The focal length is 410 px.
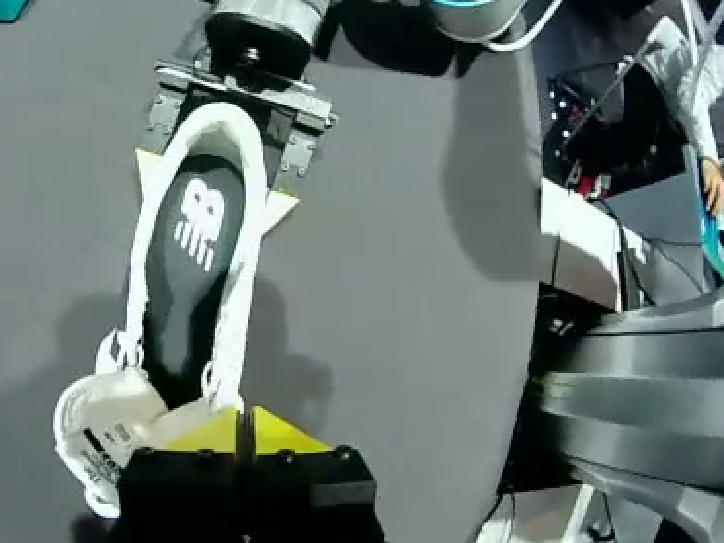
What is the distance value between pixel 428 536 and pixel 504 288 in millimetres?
264

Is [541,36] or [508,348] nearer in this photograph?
[508,348]

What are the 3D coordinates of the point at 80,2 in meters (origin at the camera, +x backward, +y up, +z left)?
(-0.274, 0.273, 0.261)

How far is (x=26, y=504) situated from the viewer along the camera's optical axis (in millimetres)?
216

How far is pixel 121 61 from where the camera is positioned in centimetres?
29.0

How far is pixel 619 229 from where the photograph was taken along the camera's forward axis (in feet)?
2.906

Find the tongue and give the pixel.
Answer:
[123,424]

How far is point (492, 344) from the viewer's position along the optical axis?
0.404 meters

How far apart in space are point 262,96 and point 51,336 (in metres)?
0.242

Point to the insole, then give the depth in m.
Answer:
(194,233), 0.261 m

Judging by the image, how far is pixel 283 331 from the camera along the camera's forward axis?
323 mm

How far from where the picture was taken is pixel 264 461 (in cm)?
8.1

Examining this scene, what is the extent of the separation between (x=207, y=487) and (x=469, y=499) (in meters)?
0.394

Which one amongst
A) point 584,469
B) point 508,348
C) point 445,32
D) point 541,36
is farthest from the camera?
point 541,36

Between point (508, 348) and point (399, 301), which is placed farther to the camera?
point (508, 348)

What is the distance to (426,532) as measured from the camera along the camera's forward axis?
356 millimetres

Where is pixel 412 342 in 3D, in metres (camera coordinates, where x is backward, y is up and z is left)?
(-0.367, -0.063, -0.047)

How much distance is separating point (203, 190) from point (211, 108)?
7.8 centimetres

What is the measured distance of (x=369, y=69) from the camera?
0.387 m
